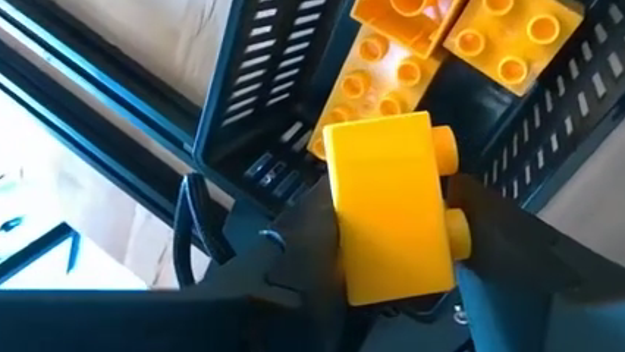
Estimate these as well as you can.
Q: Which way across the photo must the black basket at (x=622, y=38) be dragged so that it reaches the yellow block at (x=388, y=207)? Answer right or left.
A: Left.
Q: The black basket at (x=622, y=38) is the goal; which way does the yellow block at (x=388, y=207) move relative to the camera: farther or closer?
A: Farther.
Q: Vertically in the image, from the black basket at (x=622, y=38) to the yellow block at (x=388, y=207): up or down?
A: Down.
